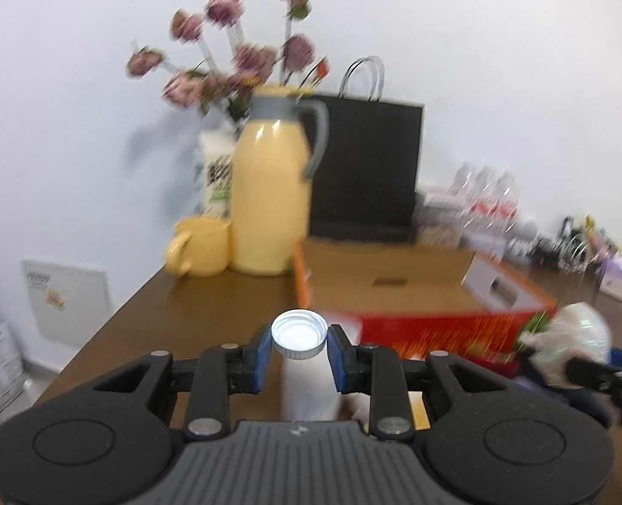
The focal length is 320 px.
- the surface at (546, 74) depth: 25 inches
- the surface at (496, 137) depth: 27 inches
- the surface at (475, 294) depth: 20 inches
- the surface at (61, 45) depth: 23 inches
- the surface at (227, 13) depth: 16 inches
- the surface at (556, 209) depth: 29 inches
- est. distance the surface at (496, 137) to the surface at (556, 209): 12 inches
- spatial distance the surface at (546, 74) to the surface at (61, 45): 56 inches
